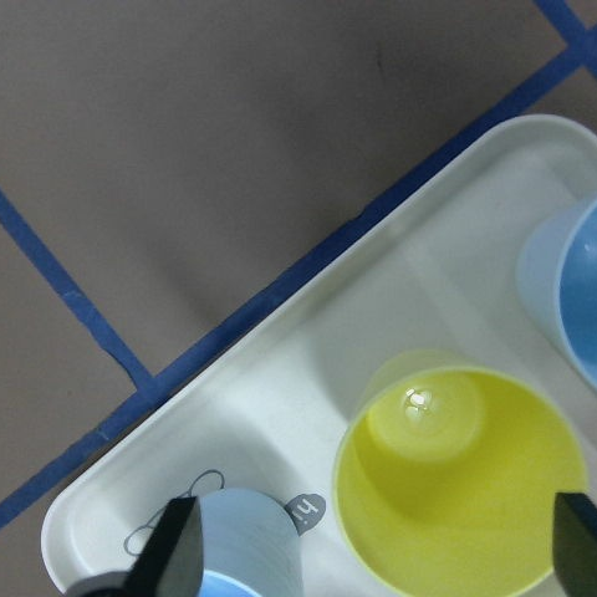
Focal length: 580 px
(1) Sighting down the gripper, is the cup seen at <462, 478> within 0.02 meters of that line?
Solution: nope
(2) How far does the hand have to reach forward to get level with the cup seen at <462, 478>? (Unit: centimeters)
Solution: 6.3 centimeters along the approach axis.
